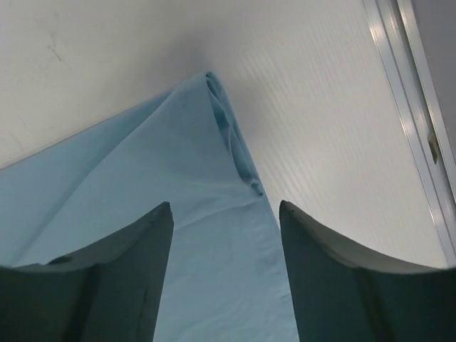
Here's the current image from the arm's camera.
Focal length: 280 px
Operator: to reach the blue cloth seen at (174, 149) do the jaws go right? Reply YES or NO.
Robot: NO
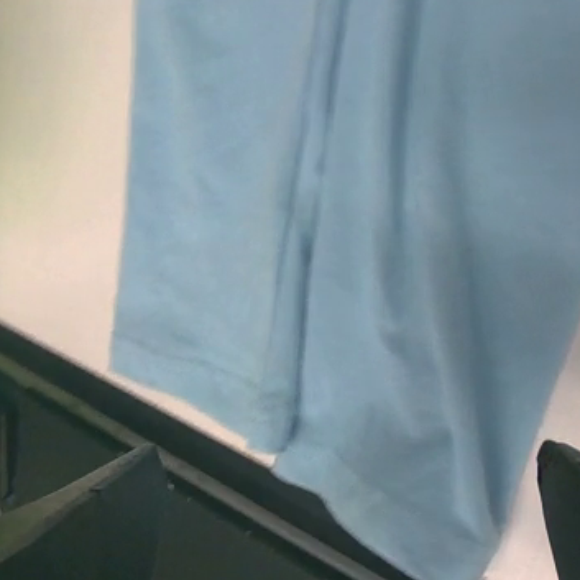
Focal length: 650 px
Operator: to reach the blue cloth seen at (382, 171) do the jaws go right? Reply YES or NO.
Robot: YES
